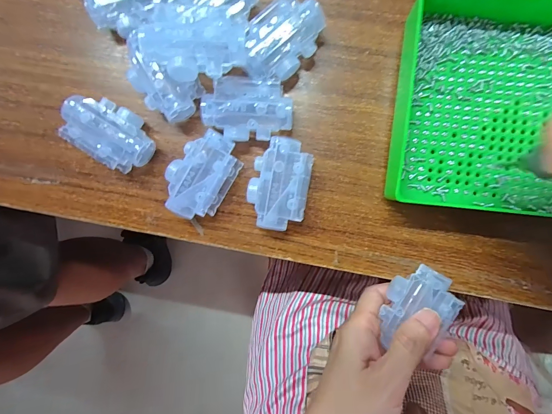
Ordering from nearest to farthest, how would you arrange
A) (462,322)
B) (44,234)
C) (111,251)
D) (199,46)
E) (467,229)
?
(199,46) → (467,229) → (462,322) → (44,234) → (111,251)

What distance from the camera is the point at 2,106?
25.7cm

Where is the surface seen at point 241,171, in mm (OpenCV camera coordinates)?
(-30, -30, 253)

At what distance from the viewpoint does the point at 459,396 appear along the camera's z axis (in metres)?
0.31

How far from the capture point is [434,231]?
245mm

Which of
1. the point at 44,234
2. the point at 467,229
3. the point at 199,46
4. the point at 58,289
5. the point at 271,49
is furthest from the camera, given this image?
the point at 58,289

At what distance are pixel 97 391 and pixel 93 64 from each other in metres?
1.33

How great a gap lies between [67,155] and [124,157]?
0.06 metres

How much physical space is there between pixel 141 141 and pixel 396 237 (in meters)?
0.22

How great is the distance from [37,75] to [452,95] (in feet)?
1.12

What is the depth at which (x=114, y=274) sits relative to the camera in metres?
0.67

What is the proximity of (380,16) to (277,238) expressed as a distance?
0.20m

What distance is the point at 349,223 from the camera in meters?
0.25

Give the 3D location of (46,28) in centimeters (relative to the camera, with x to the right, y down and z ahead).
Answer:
(-19.5, -15.1, 25.5)

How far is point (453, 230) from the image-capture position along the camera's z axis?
247 millimetres

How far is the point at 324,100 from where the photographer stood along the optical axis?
249mm

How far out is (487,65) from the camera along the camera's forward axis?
0.23 meters

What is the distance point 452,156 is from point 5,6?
0.39m

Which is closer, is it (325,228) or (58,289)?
(325,228)

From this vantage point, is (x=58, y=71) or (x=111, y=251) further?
(x=111, y=251)

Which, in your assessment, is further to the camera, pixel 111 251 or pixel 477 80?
pixel 111 251

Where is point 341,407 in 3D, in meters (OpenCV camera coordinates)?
(0.042, 0.128, 0.192)

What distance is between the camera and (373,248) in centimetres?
24.8
